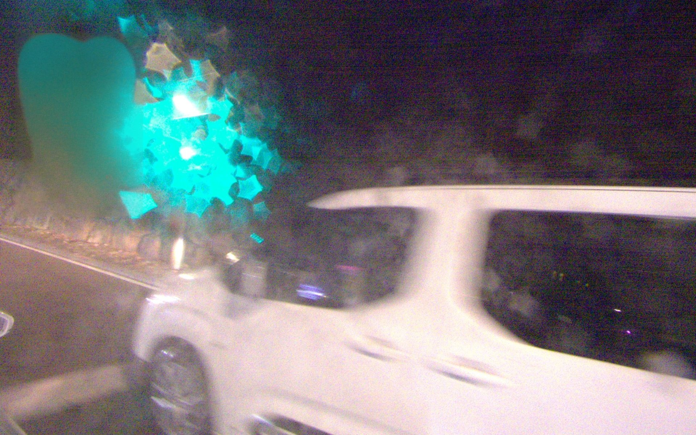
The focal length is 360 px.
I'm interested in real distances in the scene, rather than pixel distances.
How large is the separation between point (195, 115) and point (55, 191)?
8051 mm

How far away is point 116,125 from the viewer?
670 inches

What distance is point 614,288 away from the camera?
4.23 feet

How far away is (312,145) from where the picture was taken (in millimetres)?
11643

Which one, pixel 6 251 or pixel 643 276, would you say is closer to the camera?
pixel 643 276

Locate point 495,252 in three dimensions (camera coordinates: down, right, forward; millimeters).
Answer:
(97, 599, 1466)

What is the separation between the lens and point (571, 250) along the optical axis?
1.34 metres

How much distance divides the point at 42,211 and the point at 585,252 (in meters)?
15.9

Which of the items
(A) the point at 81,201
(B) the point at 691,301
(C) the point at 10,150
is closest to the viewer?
(B) the point at 691,301

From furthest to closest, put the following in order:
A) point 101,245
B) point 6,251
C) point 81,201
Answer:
point 81,201
point 101,245
point 6,251

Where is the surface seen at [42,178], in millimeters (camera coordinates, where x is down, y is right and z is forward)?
(-1683, -10973, 12793)

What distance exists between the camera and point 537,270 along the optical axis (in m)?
1.36

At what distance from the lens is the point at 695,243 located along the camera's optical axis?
1.20 metres

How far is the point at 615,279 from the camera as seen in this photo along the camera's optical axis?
1268 millimetres

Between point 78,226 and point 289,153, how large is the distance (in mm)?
6681

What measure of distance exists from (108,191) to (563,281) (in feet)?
40.3

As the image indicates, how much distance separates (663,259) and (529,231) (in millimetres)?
419

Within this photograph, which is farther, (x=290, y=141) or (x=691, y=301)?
(x=290, y=141)

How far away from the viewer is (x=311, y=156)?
1133 cm

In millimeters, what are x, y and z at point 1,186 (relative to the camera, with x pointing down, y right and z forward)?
(-1556, -13853, 14228)

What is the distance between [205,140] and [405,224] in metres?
7.33

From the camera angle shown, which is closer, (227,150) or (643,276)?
(643,276)

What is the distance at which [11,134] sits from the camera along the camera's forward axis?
22.8m
